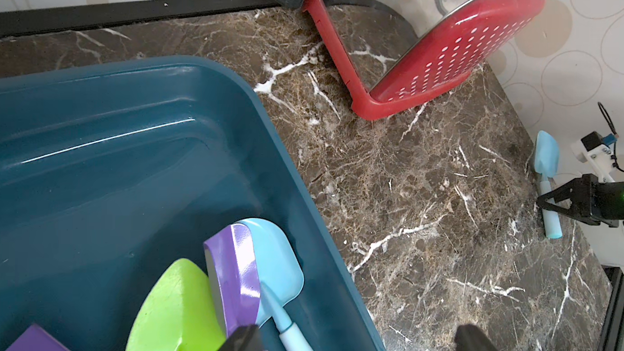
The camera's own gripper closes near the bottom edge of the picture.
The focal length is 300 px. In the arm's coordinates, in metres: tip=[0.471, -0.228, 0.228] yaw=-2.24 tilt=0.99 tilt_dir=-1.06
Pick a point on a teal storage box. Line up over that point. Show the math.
Teal storage box: at (69, 161)
Going straight down, the gripper lands at: (235, 320)
Error right in the picture ≈ -0.142 m
Error up in the picture ≈ 0.107 m
Picture right, in the arm's axes = (cos(yaw), sin(yaw)) = (cos(-2.24), sin(-2.24)) = (-0.620, -0.784)
Picture up, in the arm's axes = (-sin(yaw), cos(yaw)) = (0.784, -0.620)
Move = error right * picture right + error up * picture up = -0.142 * (-0.620, -0.784) + 0.107 * (0.784, -0.620) = (0.172, 0.045) m
Target = tip + move = (0.471, -0.228) + (0.172, 0.045) = (0.643, -0.183) m
Distance to move = sqrt(0.172^2 + 0.045^2) = 0.178 m
Lined up to begin with (within 0.02 m)? 0.178 >= 0.02, so no
